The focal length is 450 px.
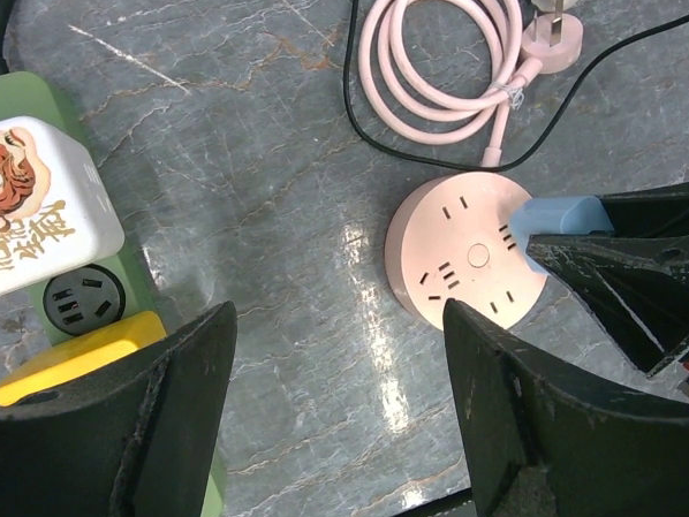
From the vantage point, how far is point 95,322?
22.1 cm

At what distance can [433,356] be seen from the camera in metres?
0.30

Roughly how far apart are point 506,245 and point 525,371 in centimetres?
19.9

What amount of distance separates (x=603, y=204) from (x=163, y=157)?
0.760 feet

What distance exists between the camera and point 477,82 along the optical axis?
29.3 cm

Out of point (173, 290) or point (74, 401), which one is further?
point (173, 290)

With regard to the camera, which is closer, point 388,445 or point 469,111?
point 469,111

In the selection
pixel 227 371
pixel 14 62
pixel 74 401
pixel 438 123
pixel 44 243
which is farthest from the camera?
pixel 438 123

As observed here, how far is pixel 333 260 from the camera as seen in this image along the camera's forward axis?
0.28 meters

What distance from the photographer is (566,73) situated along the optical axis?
0.31 metres

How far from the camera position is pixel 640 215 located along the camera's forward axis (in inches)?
8.04

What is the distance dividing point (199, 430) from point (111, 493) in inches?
1.65

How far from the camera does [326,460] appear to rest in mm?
289

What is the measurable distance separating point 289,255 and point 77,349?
0.12m

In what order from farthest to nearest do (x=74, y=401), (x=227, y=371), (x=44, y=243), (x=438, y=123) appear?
(x=438, y=123) > (x=44, y=243) > (x=227, y=371) > (x=74, y=401)

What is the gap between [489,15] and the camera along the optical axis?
29.1cm

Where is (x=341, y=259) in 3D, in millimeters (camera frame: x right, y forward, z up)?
(-2, 281, -1)

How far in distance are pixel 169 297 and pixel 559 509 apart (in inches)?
9.07

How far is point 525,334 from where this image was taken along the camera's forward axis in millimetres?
317

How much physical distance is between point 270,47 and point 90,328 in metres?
0.18

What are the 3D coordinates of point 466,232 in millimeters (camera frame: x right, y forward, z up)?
(72, 267, 16)

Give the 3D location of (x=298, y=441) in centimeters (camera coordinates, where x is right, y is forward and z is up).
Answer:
(-2.9, 28.3, -11.5)

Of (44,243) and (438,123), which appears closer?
(44,243)
